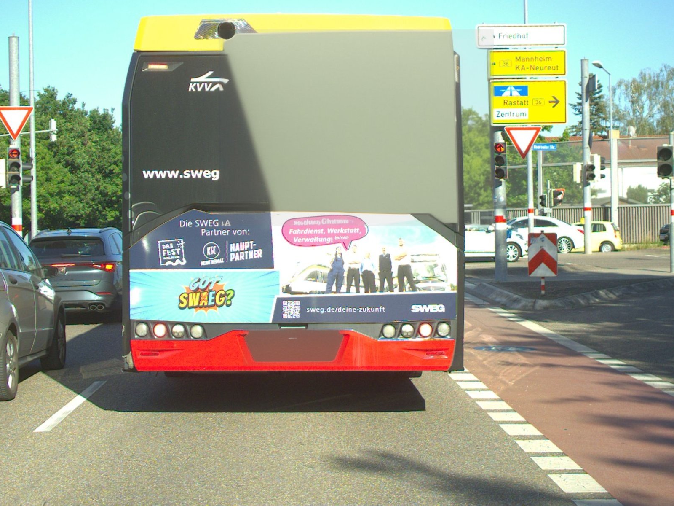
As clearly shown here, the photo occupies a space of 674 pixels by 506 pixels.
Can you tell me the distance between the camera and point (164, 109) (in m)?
10.5

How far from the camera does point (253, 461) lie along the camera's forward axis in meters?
9.22

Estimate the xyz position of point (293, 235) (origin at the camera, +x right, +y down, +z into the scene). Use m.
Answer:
(-0.31, -0.13, 10.52)

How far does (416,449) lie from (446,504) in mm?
1847

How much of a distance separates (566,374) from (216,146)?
5.41 meters

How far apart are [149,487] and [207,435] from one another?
1.92 m

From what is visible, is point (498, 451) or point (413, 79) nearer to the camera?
point (498, 451)

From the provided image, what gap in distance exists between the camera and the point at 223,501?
25.9 feet

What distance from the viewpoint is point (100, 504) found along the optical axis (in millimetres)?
7815

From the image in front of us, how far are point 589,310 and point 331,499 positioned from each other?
17153mm

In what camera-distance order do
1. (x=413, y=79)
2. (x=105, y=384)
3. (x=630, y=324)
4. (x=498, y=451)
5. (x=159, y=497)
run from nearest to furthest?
(x=159, y=497), (x=498, y=451), (x=413, y=79), (x=105, y=384), (x=630, y=324)

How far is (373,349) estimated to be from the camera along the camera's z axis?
10557mm

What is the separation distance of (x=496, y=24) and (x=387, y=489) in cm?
2493

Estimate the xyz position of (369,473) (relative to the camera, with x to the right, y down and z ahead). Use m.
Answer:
(0.20, 1.34, 8.81)

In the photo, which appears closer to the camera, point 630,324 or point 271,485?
point 271,485

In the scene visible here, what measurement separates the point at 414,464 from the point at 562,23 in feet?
80.0

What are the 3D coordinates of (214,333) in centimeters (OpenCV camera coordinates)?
(-90, 58, 1057)

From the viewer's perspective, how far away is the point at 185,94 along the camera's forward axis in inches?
412

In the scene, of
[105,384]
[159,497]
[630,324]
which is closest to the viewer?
[159,497]

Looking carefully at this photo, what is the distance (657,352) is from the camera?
55.4 feet

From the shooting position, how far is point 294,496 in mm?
8043

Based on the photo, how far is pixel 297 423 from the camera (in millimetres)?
11015
